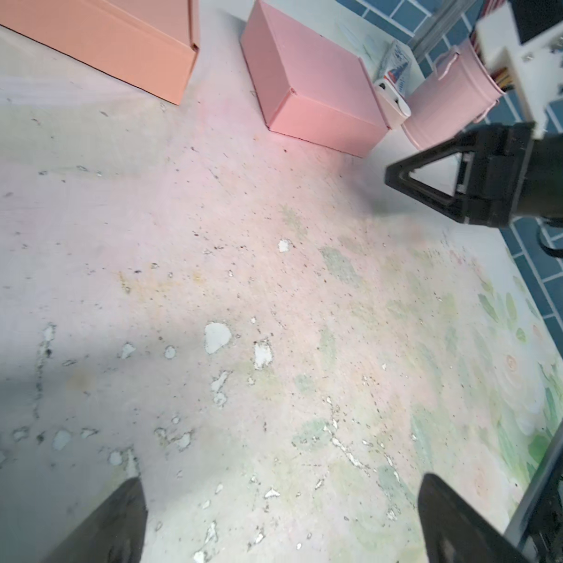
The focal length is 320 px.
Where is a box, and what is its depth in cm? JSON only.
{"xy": [311, 79], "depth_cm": 30.7}
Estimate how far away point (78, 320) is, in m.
0.169
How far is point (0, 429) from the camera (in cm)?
13.9
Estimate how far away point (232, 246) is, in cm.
24.1
